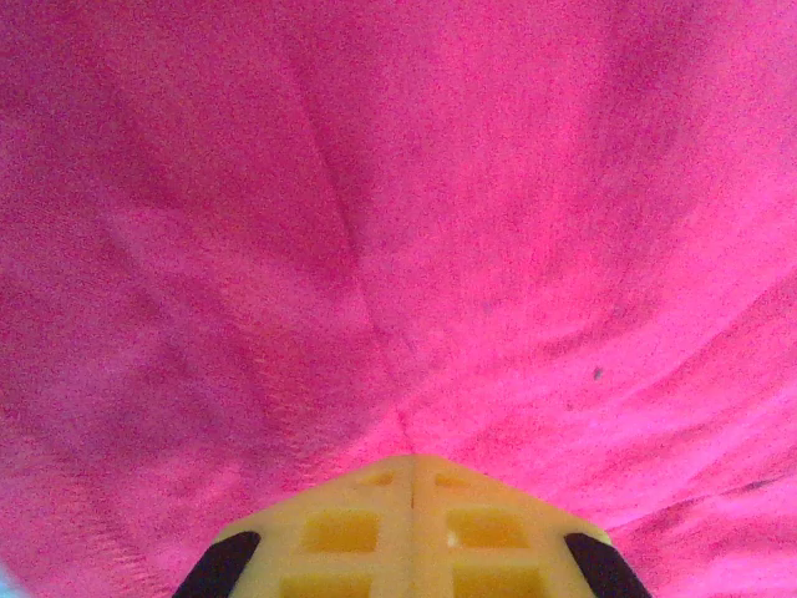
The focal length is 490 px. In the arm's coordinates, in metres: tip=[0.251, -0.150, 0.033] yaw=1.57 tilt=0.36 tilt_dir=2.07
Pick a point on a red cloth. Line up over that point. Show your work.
Red cloth: at (319, 239)
Going straight down, the gripper lands at: (386, 436)
Offset right in the image ≈ -0.013 m
Offset up in the image ≈ 0.045 m
Image right, in the arm's axes = (cos(yaw), sin(yaw)) = (cos(1.57), sin(1.57)) = (0.001, 1.000)
Image up, in the arm's axes = (-sin(yaw), cos(yaw)) = (-1.000, 0.001)
Move = offset right · image right + offset up · image up = -0.013 · (0.001, 1.000) + 0.045 · (-1.000, 0.001) = (-0.045, -0.013) m
Target = tip + move = (0.251, -0.150) + (-0.045, -0.013) = (0.206, -0.163) m
Length of the move = √((-0.045)² + (-0.013)²) = 0.047 m
Lined up before moving (within 0.02 m)? 0.047 ≥ 0.02, so no
